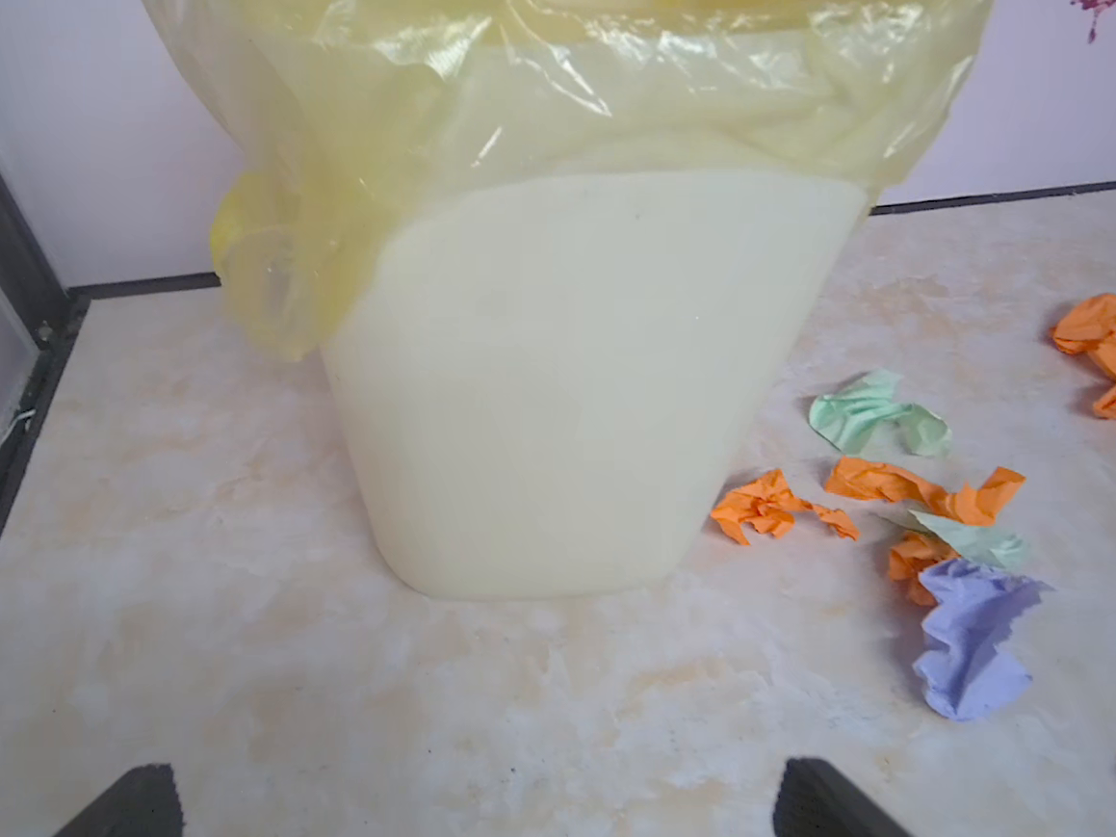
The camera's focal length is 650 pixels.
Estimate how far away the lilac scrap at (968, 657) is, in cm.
29.4
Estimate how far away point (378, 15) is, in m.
0.137
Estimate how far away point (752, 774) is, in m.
0.295
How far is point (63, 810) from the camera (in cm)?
29.0
